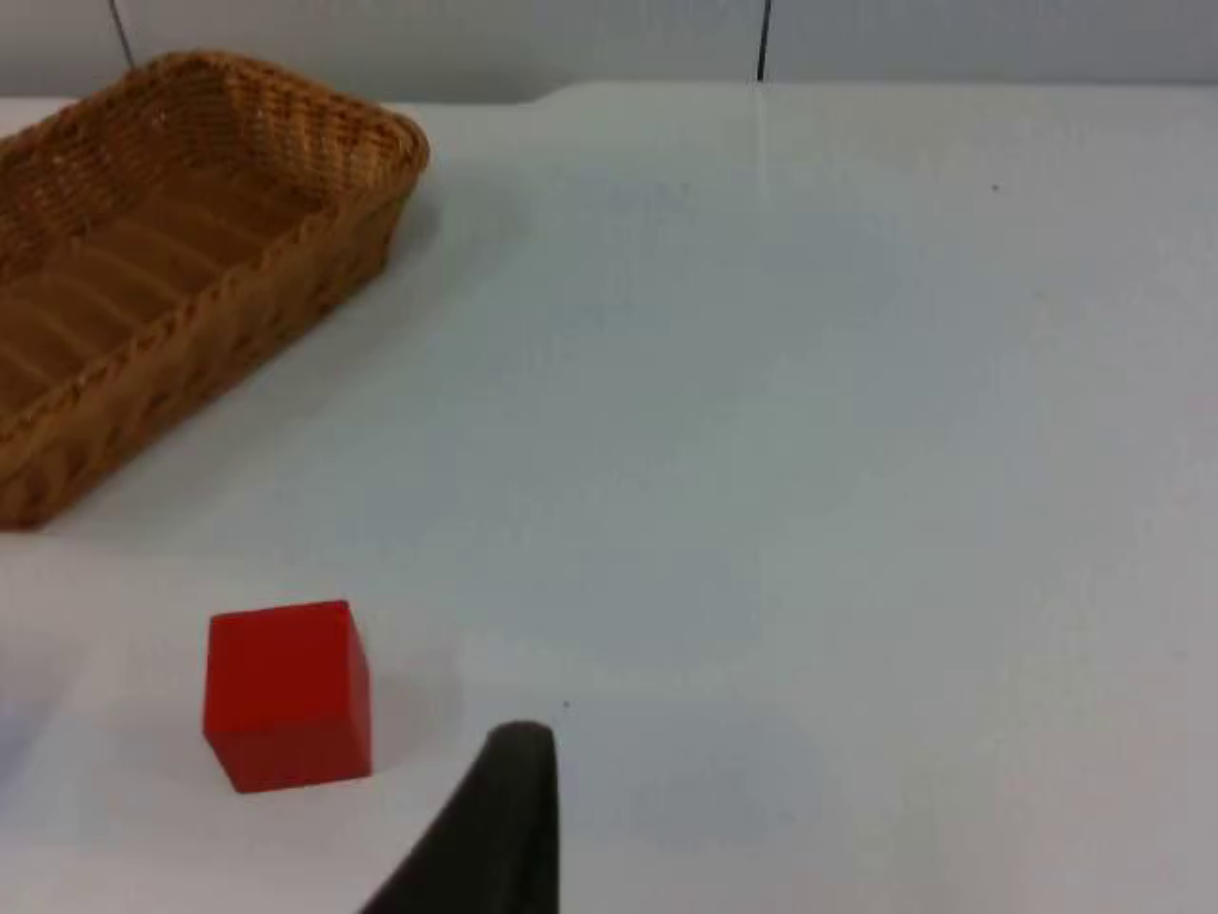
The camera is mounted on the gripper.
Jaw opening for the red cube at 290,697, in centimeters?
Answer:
I'd put it at 6.0 centimeters.
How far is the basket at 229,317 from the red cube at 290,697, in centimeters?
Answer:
About 19.9 centimeters.
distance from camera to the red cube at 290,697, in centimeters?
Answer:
I'd say 39.3 centimeters.
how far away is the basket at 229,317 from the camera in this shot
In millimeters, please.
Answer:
It's about 514 millimeters away.
